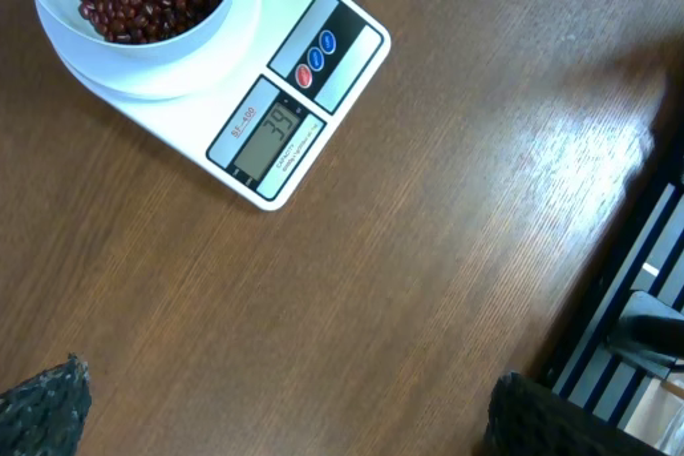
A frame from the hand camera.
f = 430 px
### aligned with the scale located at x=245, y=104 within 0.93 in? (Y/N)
N.

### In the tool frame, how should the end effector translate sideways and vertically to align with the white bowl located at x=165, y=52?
You'd move 7.4 cm to the left and 6.1 cm up.

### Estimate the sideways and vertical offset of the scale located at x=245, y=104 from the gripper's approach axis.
The alignment correction needed for the scale located at x=245, y=104 in gripper coordinates is 3.5 cm to the left and 2.7 cm up.

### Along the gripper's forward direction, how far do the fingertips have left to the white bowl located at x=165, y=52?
About 19.2 cm along the axis.

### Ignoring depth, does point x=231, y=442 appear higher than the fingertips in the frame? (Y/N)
N.

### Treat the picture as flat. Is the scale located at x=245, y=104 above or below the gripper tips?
The scale located at x=245, y=104 appears above the gripper tips in the picture.

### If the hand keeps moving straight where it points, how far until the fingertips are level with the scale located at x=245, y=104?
22.8 cm or so.

